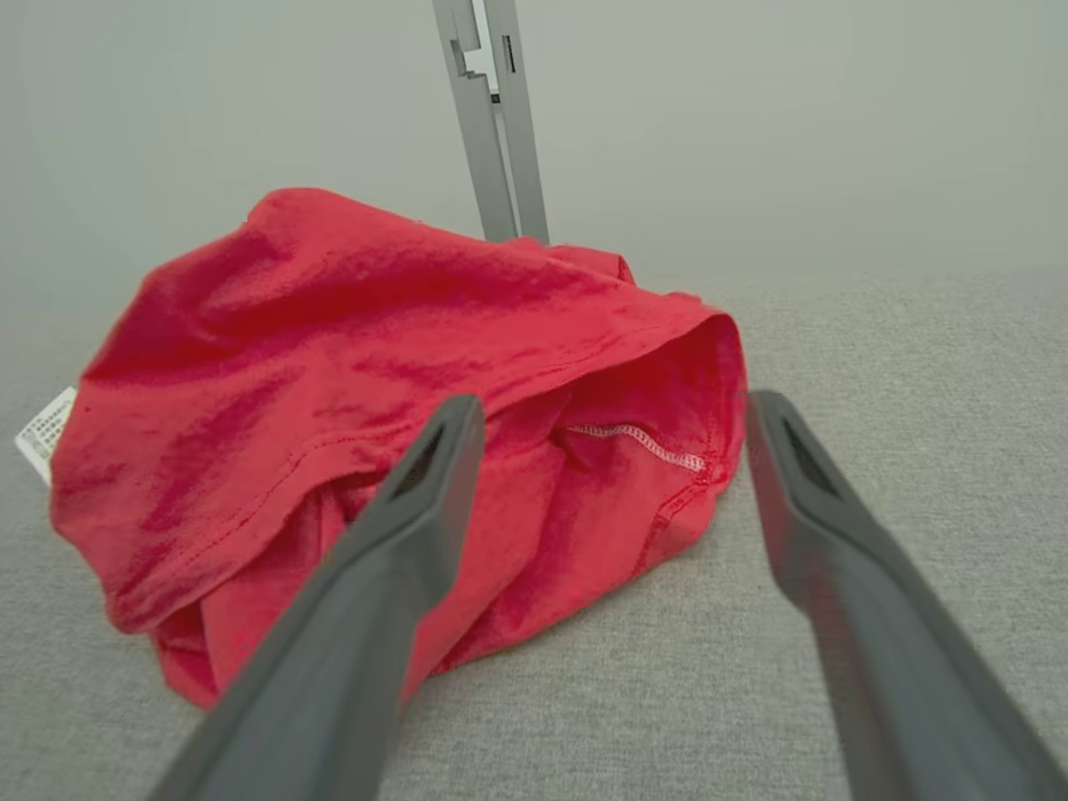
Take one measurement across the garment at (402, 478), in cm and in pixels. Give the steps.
Actual size ≈ 21.7 cm
Edge pixels: (73, 406), (692, 542)
Apparent size = √((692 - 73)² + (542 - 406)²) = 634 px
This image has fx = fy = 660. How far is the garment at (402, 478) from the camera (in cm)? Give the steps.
Depth = focal length × actual size / apparent size = 660 × 21.7 / 634 = 22.6 cm
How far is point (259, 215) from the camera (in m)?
0.23
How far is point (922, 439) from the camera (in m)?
0.30
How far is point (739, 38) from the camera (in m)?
0.62
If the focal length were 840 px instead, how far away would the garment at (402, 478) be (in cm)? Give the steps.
Depth = focal length × actual size / apparent size = 840 × 21.7 / 634 = 28.8 cm
